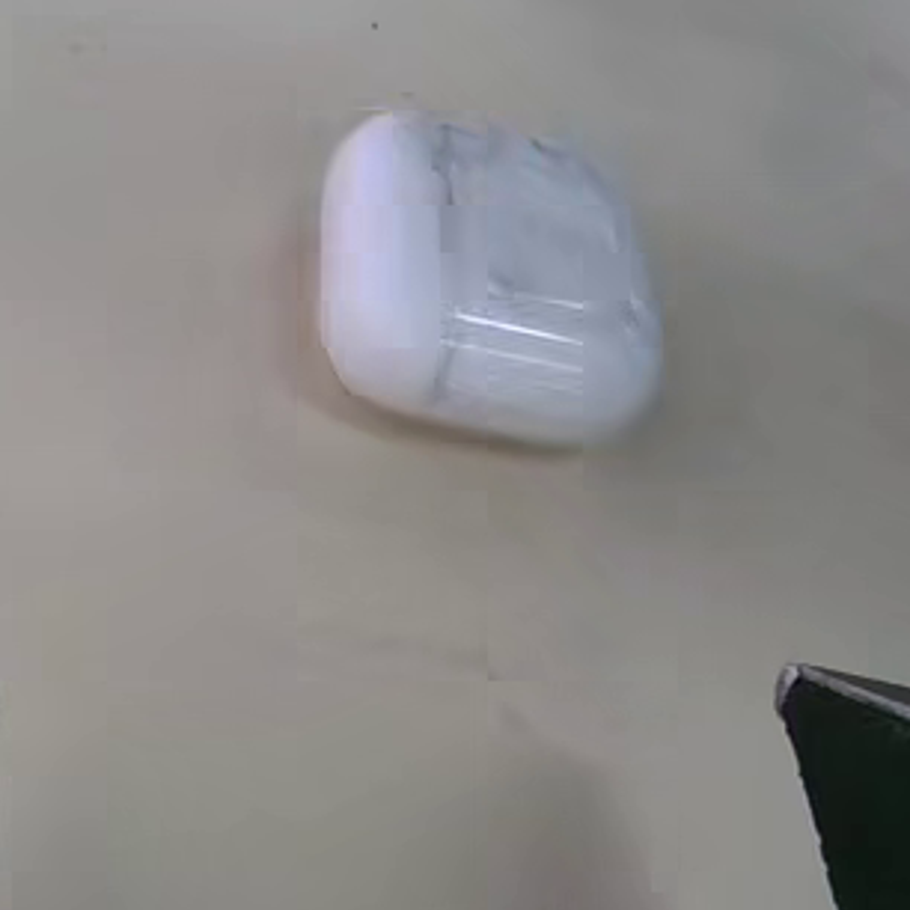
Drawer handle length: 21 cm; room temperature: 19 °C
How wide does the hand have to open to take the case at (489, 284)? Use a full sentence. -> Measured across, the case at (489, 284) comes to 4.4 cm.
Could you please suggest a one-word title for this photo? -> Case
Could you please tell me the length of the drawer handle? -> The drawer handle is 21 cm long.
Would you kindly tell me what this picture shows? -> A small, rounded white case with a shiny, grey-marked section rests on a plain greyish surface, with part of a dark, pale-edged object at the lower right.
